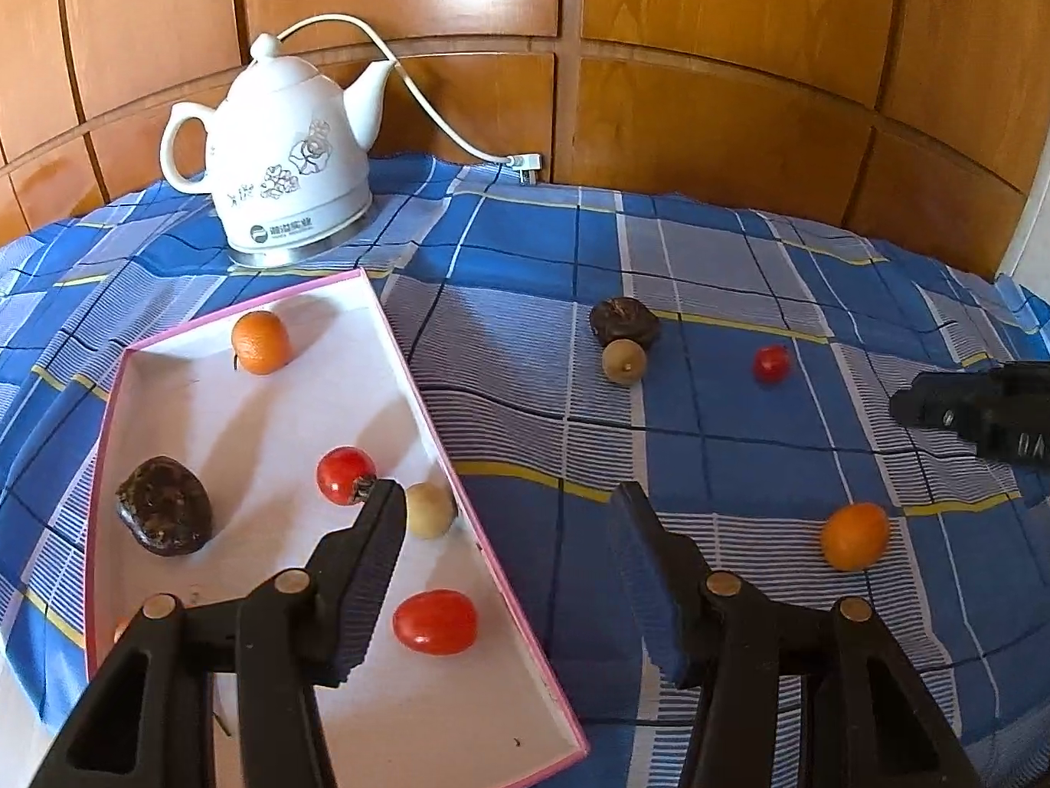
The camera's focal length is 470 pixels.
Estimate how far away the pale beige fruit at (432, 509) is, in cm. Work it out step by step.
Actual span: about 2.5 cm
Opposite edges: (430, 480), (434, 538)
Span in pixels = sqrt((434 - 430)^2 + (538 - 480)^2) = 58 px
Depth = focal length * actual span / span in pixels = 470 * 2.5 / 58 = 20.3 cm
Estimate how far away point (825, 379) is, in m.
0.281
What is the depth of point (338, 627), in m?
0.066
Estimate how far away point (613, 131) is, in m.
0.462
